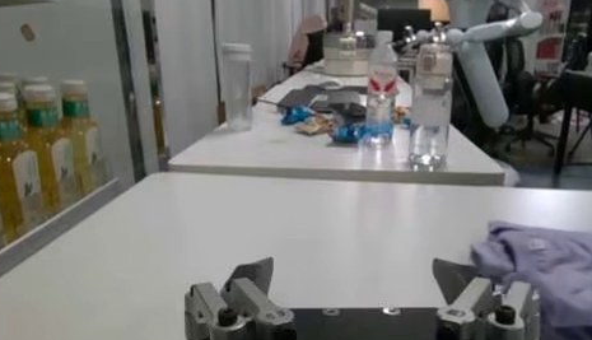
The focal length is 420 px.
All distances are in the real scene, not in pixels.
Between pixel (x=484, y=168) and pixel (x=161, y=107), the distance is 0.58 m.
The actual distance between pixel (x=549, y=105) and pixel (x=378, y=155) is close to 3.25 m.
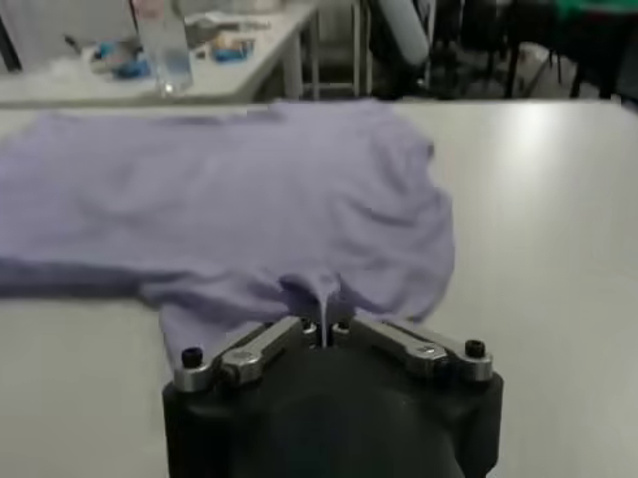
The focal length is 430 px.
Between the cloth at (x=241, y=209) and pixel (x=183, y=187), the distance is 0.08 m.
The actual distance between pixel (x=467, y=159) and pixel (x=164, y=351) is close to 0.37 m.
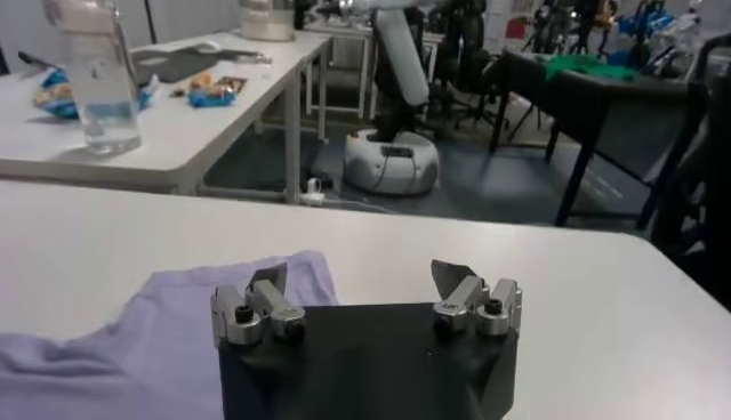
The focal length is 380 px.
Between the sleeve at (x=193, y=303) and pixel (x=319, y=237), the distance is 0.14 m.
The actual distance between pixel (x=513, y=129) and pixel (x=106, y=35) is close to 3.39 m.
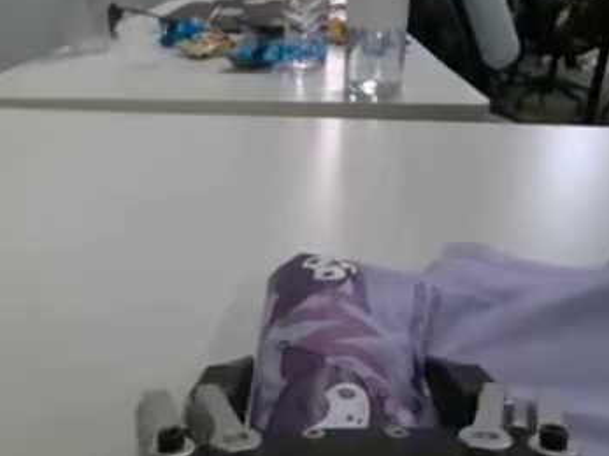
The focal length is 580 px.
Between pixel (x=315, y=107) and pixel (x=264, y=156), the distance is 0.16 m.
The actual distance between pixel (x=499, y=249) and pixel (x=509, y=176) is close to 0.11 m.
